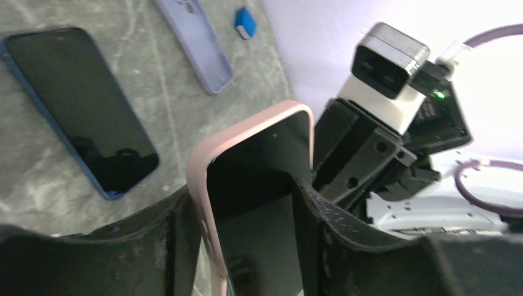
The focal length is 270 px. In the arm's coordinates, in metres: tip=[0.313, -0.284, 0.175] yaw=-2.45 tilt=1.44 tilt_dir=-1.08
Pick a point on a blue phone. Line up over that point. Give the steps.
Blue phone: pixel (81, 105)
Going straight down, the gripper lands at: (249, 180)
Offset right in the picture ≈ -0.042 m
Offset up in the picture ≈ 0.081 m
Picture right, in the arm's axes = (cos(yaw), sin(yaw)) = (cos(-2.45), sin(-2.45)) = (-0.770, -0.638)
Picture up, in the arm's axes = (-sin(yaw), cos(yaw)) = (0.638, -0.770)
Move = offset right * picture right + offset up * picture up = -0.042 * (-0.770, -0.638) + 0.081 * (0.638, -0.770) = (0.084, -0.036) m
Target = tip + move = (0.313, -0.284) + (0.084, -0.036) = (0.397, -0.320) m
Distance to move = sqrt(0.084^2 + (-0.036)^2) = 0.091 m
Lined up to begin with (within 0.02 m)? 0.091 >= 0.02, so no
